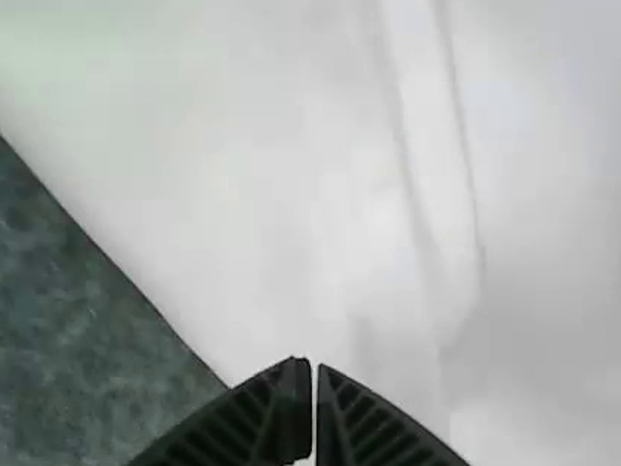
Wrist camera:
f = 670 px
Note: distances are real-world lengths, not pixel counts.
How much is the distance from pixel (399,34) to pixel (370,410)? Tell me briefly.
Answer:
Around 8.2 cm, point to point.
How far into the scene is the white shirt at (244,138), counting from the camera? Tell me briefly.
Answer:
15.5 cm from the camera.
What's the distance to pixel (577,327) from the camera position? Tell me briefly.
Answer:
About 17.2 cm from the camera.
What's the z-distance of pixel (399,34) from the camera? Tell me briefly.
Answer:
Around 14.8 cm.
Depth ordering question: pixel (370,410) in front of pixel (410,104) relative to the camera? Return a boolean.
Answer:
True
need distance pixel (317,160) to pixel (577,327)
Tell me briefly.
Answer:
Approximately 8.2 cm.
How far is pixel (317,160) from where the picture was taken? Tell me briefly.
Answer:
Roughly 15.7 cm from the viewpoint.
